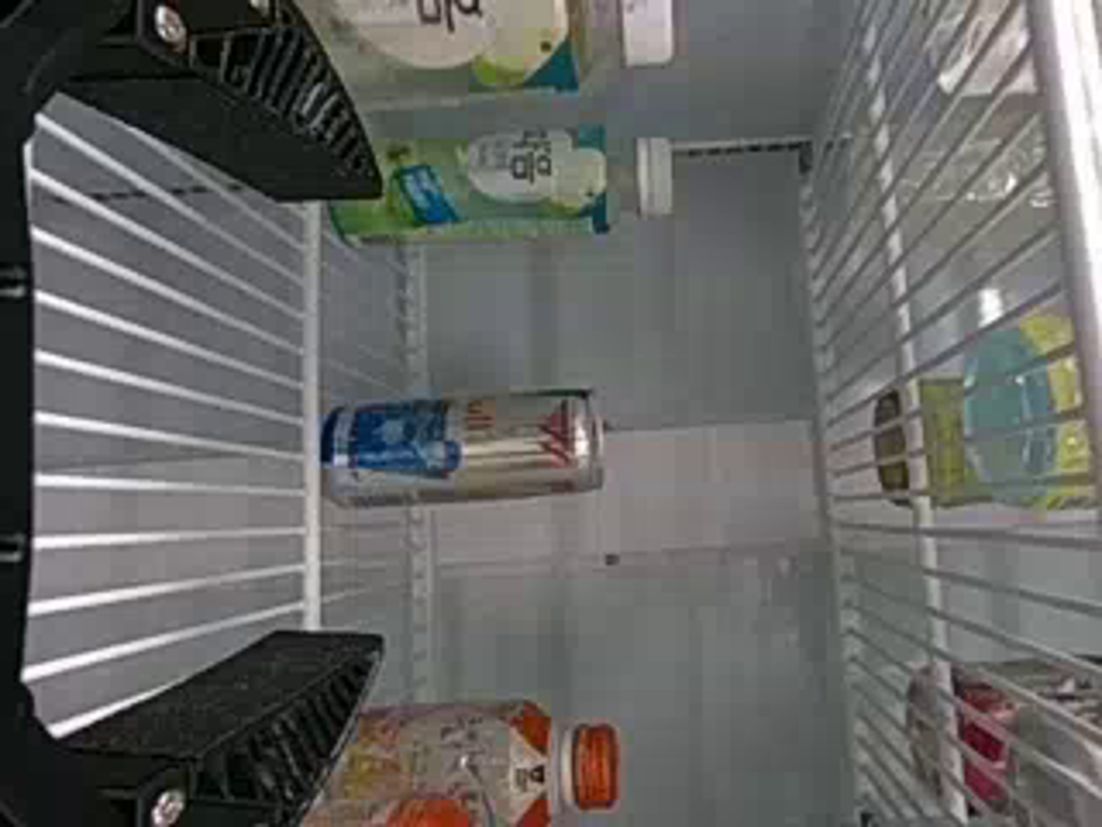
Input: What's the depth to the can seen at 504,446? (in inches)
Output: Seen from the camera, the can seen at 504,446 lies at a depth of 13.8 in.
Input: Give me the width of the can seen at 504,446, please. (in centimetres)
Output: The physical width of the can seen at 504,446 comes out to 5.0 cm.
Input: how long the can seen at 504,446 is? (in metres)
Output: The span of the can seen at 504,446 along its longest direction is 0.131 m.
